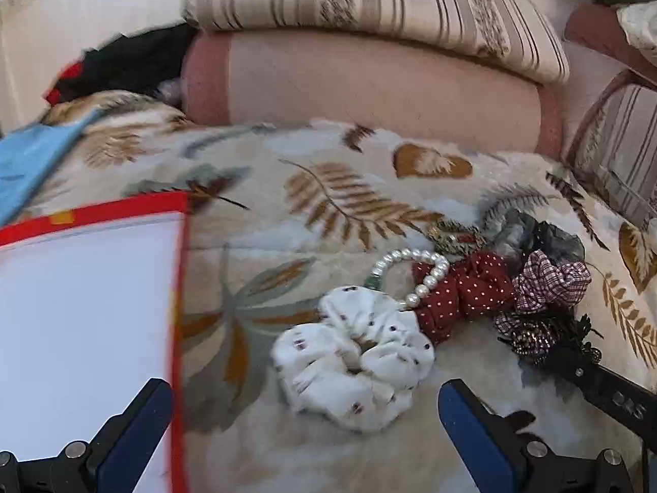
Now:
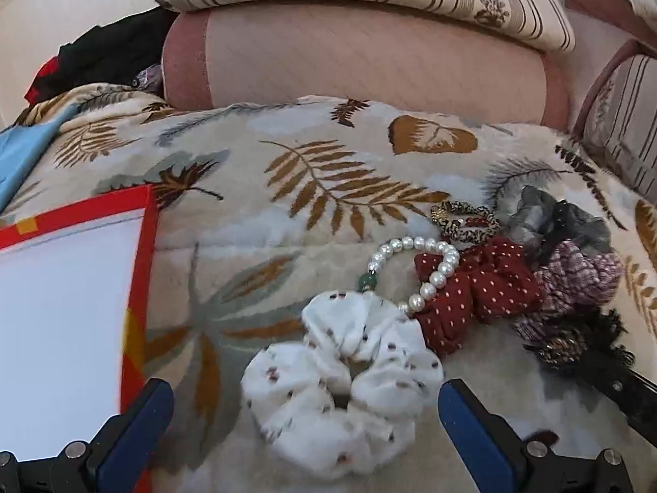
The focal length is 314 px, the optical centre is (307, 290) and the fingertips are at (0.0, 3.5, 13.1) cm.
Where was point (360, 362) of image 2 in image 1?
[367, 342]
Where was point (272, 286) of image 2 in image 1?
[292, 283]
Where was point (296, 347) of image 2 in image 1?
[317, 325]
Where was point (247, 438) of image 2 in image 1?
[271, 404]
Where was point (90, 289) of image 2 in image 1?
[128, 278]
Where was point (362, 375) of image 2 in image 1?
[369, 350]
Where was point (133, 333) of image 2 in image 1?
[174, 314]
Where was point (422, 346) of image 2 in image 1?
[417, 330]
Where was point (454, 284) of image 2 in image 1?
[443, 285]
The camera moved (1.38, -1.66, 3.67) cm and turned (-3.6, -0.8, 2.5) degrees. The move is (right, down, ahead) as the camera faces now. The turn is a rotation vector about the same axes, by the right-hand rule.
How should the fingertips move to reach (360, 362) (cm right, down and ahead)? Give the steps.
Match in image 1: (367, 342)
Lens distortion: small
Without the rotation = (367, 342) rotated by (3.6, 0.8, -2.5) degrees = (373, 319)
Shift in y = 319 - 362 = -43 px
Pixels from centre = 319 - 290 = 29 px
Depth = (focal length * move down - pixels from centre * move ahead) / shift = (314 * (-1.66) - 29 * 3.67) / (-43) = (-521.24 - 106.43) / (-43) = -627.67 / (-43) = 14.6 cm
Right of the camera = (x - centre x) * depth / focal length = (360 - 307) * 14.6 / 314 = 2.5 cm
Down from the camera = (y - centre y) * depth / focal length = (362 - 290) * 14.6 / 314 = 3.3 cm
From the fingertips = (right, down, depth) - fingertips = (2.5, 3.3, 14.6) - (0.0, 3.5, 13.1) = (2.5, -0.2, 1.5) cm
Between the fingers? maybe
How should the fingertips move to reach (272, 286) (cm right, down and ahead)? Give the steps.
Match in image 1: (292, 283)
Lens distortion: small
Without the rotation = (292, 283) rotated by (3.6, 0.8, -2.5) degrees = (296, 264)
Shift in x = 296 - 272 = 24 px
Pixels from centre = 296 - 307 = -11 px
Depth = (focal length * move right - pixels from centre * move ahead) / shift = (314 * 1.38 - (-11) * 3.67) / 24 = (433.32 - (-40.37)) / 24 = 473.69 / 24 = 19.7 cm
Right of the camera = (x - centre x) * depth / focal length = (272 - 307) * 19.7 / 314 = -2.2 cm
Down from the camera = (y - centre y) * depth / focal length = (286 - 290) * 19.7 / 314 = -0.3 cm
From the fingertips = (right, down, depth) - fingertips = (-2.2, -0.3, 19.7) - (0.0, 3.5, 13.1) = (-2.2, -3.8, 6.6) cm
Between the fingers? no
